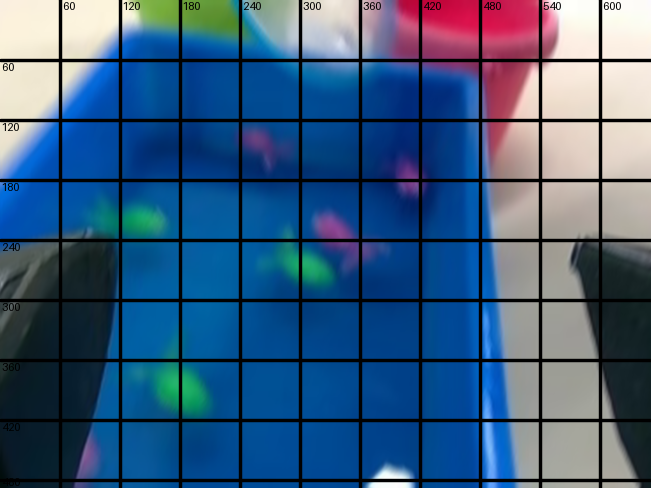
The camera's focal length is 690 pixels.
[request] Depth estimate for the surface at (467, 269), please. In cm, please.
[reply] 24.2
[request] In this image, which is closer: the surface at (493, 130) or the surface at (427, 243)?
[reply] surface at (427, 243)
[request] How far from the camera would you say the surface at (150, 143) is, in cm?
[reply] 38.2
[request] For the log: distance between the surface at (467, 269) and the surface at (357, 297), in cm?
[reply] 7.8
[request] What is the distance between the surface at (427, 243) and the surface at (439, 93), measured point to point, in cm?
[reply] 7.4
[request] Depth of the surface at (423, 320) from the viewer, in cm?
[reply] 30.2
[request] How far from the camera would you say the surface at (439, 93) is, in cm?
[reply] 34.9
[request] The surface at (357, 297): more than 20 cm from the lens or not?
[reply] yes
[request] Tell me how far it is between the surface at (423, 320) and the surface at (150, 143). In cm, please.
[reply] 18.4
